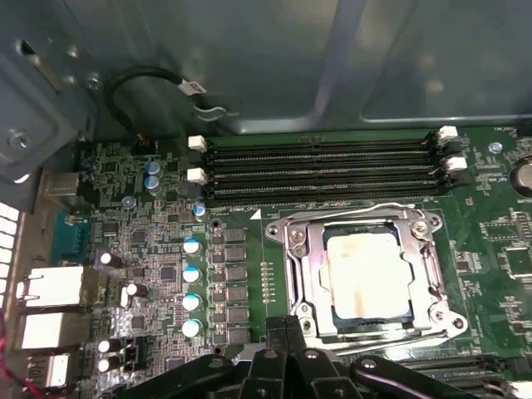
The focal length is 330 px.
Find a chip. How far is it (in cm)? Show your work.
Position in the image: (235, 273)
Edges: (225, 273), (246, 273)
Apparent span = 246 − 225 = 21 px
Actual span ≈ 1.1 cm
Depth = focal length × actual span / apparent span = 330 × 1.1 / 21 = 17.3 cm
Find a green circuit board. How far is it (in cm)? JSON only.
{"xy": [485, 237], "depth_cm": 18.9}
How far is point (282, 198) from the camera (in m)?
0.191
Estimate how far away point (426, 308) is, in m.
0.169
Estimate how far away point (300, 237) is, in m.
0.179
